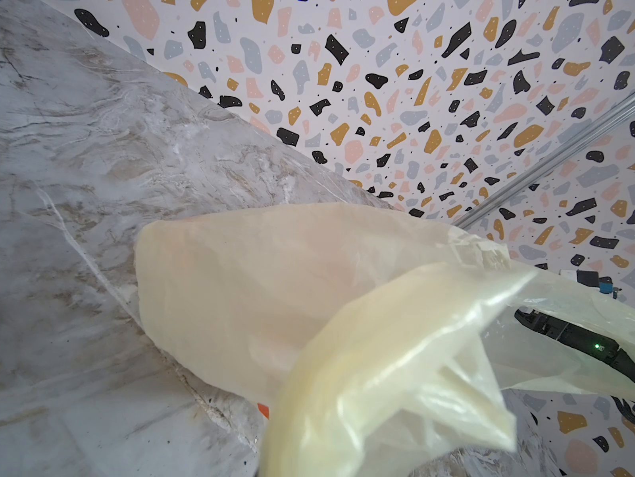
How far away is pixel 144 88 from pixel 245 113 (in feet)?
0.686

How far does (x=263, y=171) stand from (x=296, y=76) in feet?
0.673

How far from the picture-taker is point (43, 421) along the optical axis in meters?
0.172

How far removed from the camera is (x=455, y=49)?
579mm

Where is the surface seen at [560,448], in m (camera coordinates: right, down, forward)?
(0.555, 0.452, 0.648)

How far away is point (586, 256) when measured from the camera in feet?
2.376

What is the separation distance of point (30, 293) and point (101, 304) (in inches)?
1.99

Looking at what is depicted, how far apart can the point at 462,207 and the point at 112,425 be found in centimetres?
98.6

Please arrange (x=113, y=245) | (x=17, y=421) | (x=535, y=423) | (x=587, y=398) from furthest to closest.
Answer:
1. (x=535, y=423)
2. (x=587, y=398)
3. (x=113, y=245)
4. (x=17, y=421)

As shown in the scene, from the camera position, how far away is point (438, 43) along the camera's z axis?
0.564 meters

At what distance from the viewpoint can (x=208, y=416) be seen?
0.239 meters

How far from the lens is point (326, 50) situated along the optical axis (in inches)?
21.08

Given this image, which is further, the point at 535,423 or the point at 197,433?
the point at 535,423

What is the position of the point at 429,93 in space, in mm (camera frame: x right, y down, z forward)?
(247, -302, 635)

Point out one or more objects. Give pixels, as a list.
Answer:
- bag (247, 289)

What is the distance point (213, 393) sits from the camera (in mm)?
252

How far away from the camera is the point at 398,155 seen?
0.738 meters

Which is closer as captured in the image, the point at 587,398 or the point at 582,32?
the point at 582,32
